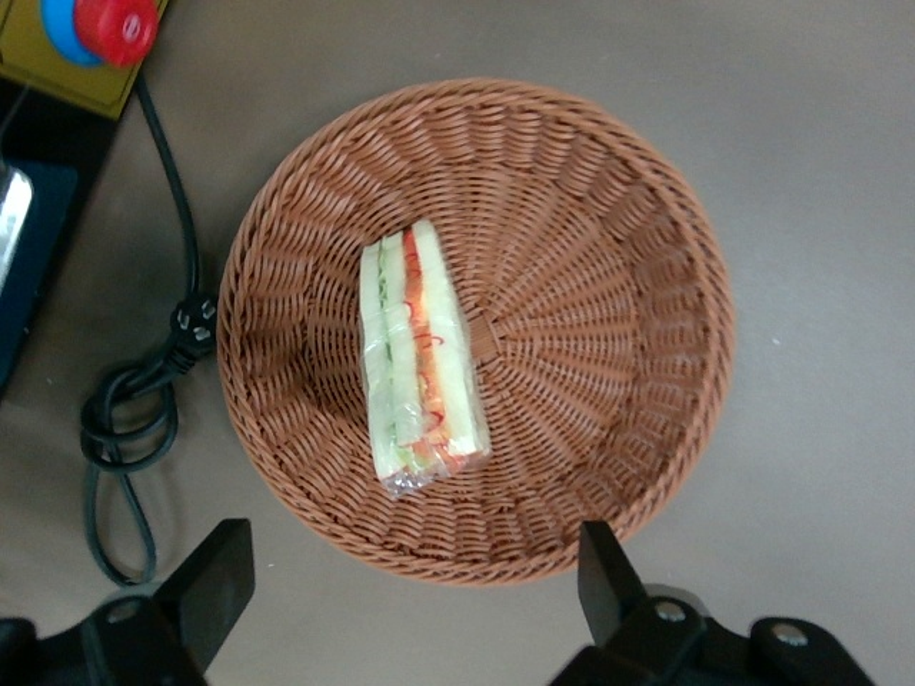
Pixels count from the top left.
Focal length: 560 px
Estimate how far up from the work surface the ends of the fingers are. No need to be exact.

approx. 21 cm

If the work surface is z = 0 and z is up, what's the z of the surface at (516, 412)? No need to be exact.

approx. 2 cm

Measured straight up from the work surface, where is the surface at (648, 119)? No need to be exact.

approx. 0 cm

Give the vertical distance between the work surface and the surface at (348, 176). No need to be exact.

approx. 3 cm

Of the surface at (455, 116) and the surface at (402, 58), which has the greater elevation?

the surface at (455, 116)

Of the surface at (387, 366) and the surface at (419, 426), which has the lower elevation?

the surface at (387, 366)

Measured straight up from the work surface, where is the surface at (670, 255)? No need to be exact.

approx. 4 cm

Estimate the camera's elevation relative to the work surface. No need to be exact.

approx. 37 cm

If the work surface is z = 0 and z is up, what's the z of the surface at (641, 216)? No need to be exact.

approx. 4 cm

